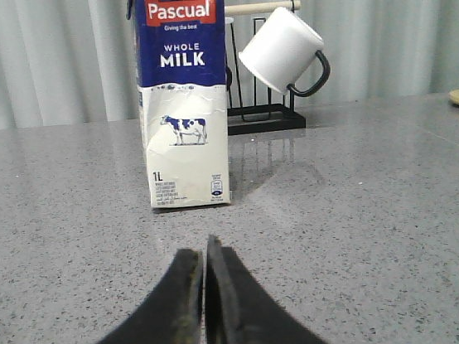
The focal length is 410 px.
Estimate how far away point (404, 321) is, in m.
0.222
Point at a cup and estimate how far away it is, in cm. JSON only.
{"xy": [284, 46], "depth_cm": 53.7}
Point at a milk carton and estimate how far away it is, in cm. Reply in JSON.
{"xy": [180, 37], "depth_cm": 32.1}
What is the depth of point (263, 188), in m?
0.407
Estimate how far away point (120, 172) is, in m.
0.483
